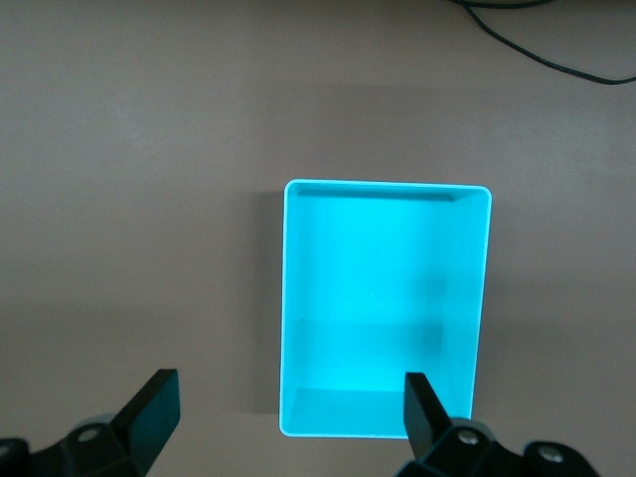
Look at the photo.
* **pixel (509, 251) camera distance:** 55.7 cm
* **measured distance pixel (475, 41) to pixel (161, 142):** 45.8 cm
* **depth of pixel (161, 142):** 53.8 cm
